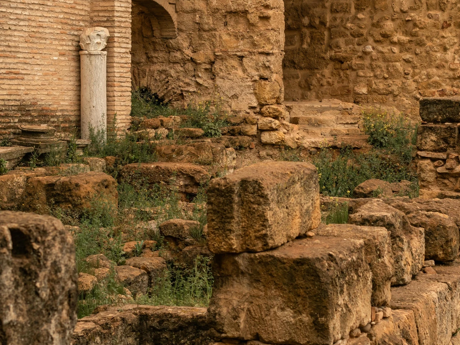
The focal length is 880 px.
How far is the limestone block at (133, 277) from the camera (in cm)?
670.9
